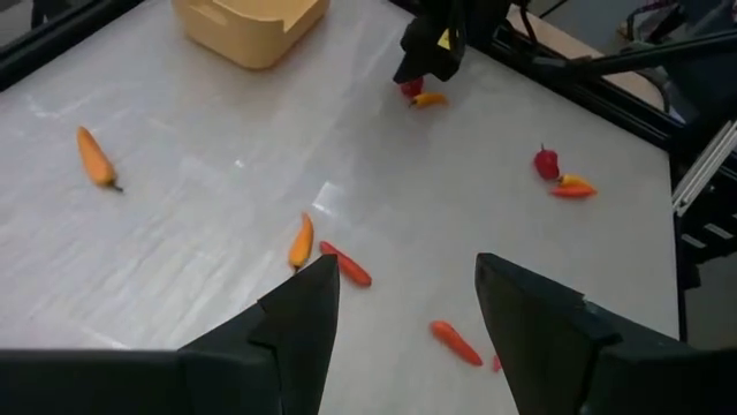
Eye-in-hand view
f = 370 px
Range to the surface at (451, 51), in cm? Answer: 34 cm.
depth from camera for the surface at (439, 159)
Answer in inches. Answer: Roughly 17 in from the viewpoint.
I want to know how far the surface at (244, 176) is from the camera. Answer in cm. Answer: Looks like 36 cm.
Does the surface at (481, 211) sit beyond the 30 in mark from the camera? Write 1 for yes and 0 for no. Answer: 0
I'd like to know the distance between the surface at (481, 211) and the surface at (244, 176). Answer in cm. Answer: Best guess: 26 cm.
